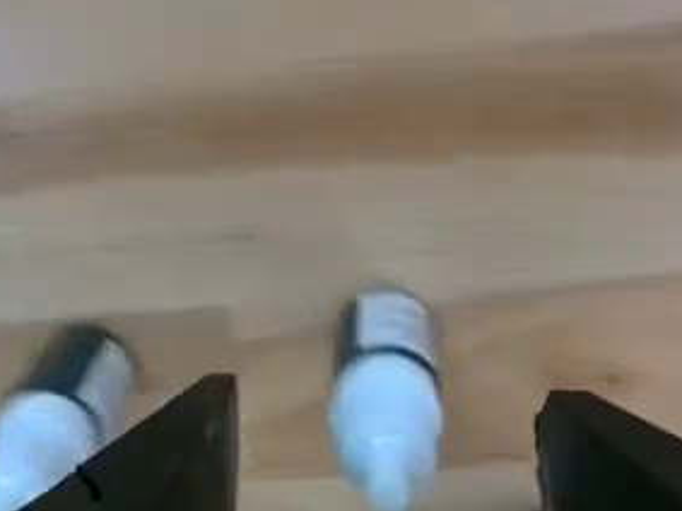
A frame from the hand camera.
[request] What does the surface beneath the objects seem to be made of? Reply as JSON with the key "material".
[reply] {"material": "wood"}
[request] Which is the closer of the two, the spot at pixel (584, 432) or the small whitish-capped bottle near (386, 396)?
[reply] spot at pixel (584, 432)
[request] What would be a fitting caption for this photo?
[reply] Two small bottles with pale tops lie on a wooden surface near a gripper's dark fingers.
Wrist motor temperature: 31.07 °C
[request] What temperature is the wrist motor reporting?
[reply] The wrist motor is reporting 31.07 °C.
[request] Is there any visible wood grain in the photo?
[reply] Yes, wood grain is visible on the surface.
